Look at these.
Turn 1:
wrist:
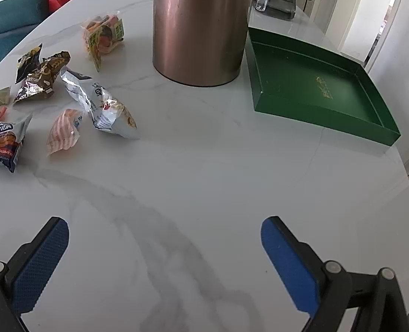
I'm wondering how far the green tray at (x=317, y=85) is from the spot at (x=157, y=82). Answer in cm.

30.8 cm

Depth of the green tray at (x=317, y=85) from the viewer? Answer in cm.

39.6 cm

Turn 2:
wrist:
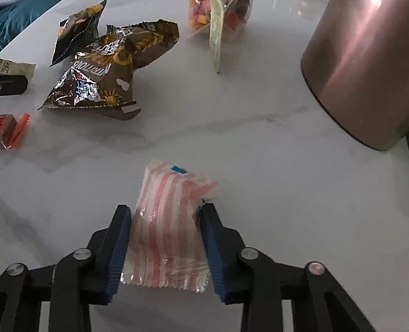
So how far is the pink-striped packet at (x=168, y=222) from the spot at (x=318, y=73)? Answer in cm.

17.5 cm

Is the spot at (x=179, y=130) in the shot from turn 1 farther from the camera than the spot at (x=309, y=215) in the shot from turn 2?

Yes

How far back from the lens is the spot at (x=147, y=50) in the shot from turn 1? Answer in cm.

37.9 cm

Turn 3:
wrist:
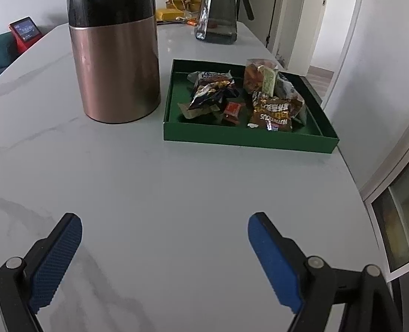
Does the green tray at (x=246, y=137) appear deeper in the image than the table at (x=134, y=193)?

Yes

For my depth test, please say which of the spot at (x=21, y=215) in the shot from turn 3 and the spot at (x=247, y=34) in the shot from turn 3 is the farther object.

The spot at (x=247, y=34) in the shot from turn 3

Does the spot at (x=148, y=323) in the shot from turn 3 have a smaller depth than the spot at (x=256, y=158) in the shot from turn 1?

Yes

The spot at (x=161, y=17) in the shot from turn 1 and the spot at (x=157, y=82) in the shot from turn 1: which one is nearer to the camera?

The spot at (x=161, y=17) in the shot from turn 1

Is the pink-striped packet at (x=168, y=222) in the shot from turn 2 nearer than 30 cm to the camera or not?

Yes

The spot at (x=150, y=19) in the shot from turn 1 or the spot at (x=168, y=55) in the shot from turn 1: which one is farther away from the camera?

The spot at (x=150, y=19) in the shot from turn 1

